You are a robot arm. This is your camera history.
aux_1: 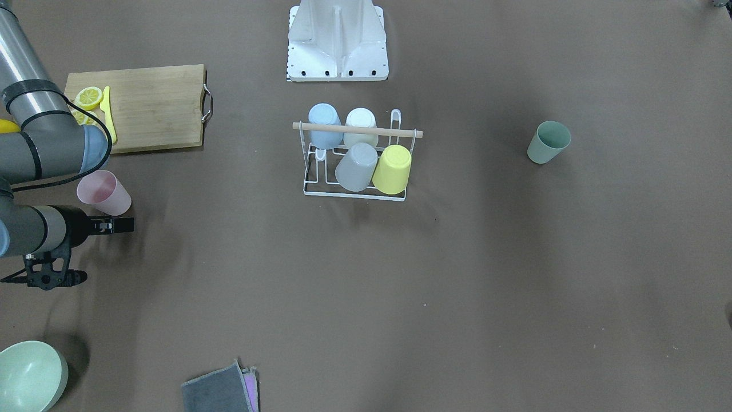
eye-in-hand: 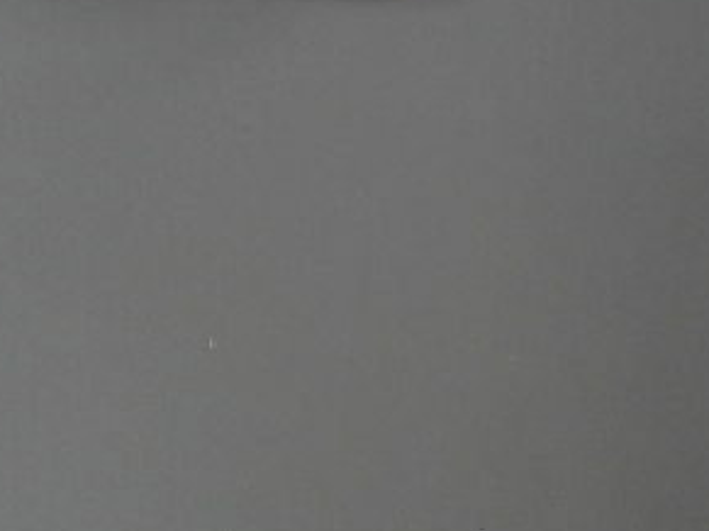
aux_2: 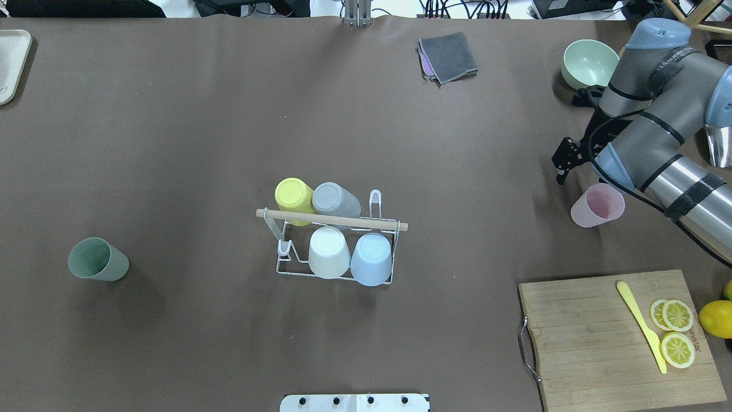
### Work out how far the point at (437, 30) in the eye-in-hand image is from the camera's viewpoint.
40.1 cm

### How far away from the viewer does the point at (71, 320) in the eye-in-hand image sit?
40.3 cm

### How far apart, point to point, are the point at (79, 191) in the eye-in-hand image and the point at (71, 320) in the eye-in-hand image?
4.6 cm

